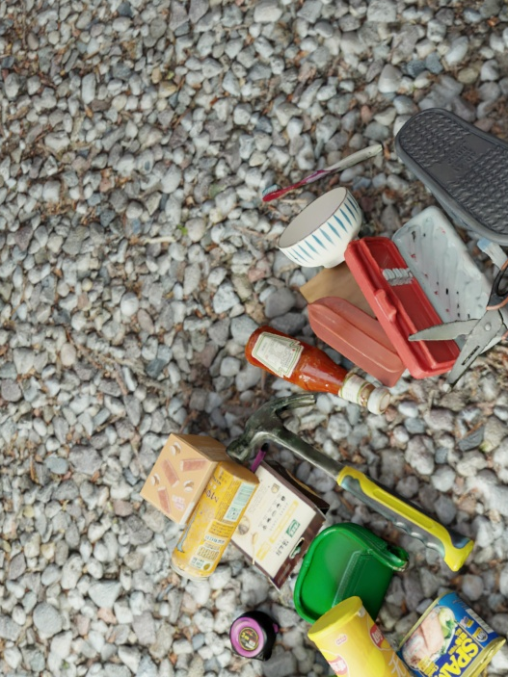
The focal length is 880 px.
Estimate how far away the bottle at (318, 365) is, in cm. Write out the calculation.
Edge pixels: (248, 339), (390, 404)
Actual span parallel to the image plane ≈ 20.1 cm
Span in the image = sqrt((390 - 248)^2 + (404 - 339)^2) = 156 px
Depth = focal length * actual span / span in the image = 880 * 20.1 / 156 = 113.4 cm
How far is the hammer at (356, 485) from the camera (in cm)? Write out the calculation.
Edge pixels: (244, 427), (473, 544)
Actual span parallel to the image plane ≈ 31.8 cm
Span in the image = sqrt((473 - 244)^2 + (544 - 427)^2) = 257 px
Depth = focal length * actual span / span in the image = 880 * 31.8 / 257 = 108.9 cm
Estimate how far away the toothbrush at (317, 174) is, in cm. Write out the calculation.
Edge pixels: (261, 199), (383, 146)
Actual span parallel to the image plane ≈ 18.1 cm
Span in the image = sqrt((383 - 261)^2 + (199 - 146)^2) = 133 px
Depth = focal length * actual span / span in the image = 880 * 18.1 / 133 = 119.8 cm
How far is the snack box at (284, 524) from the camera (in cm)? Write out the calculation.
Edge pixels: (301, 484), (251, 562)
Actual span parallel to the image plane ≈ 12.0 cm
Span in the image = sqrt((301 - 251)^2 + (562 - 484)^2) = 93 px
Depth = focal length * actual span / span in the image = 880 * 12.0 / 93 = 113.5 cm
